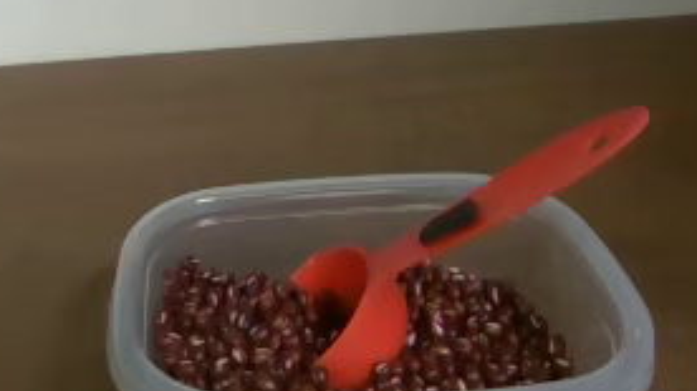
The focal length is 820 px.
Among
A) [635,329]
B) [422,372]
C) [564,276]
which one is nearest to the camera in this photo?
[635,329]

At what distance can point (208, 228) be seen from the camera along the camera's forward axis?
30.7 cm

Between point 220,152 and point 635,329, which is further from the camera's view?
point 220,152

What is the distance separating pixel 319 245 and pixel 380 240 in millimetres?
23

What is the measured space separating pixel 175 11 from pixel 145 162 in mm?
169

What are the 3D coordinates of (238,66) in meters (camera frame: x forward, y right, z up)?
(0.575, -0.078, 0.091)

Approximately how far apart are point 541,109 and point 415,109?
0.241 feet

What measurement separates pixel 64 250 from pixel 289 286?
0.14m

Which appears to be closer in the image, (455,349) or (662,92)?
(455,349)

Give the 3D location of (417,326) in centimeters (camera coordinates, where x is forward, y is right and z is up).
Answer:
(30.0, 2.2, -4.5)

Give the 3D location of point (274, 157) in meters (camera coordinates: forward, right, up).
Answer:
(0.472, -0.044, 0.022)

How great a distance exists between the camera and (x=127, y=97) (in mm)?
535

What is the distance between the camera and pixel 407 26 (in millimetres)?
626

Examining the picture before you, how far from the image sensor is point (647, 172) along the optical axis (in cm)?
47.1

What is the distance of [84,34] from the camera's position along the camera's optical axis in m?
0.58

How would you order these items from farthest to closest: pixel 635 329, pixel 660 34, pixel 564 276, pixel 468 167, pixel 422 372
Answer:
1. pixel 660 34
2. pixel 468 167
3. pixel 564 276
4. pixel 422 372
5. pixel 635 329

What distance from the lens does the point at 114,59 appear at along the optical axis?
58.8 cm

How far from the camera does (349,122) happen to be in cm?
50.9

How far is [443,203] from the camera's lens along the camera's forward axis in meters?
0.32

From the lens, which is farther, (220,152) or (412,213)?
(220,152)

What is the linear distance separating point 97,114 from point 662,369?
34.3 centimetres

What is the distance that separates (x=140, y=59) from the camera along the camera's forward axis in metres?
0.59

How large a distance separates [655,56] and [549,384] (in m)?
0.41
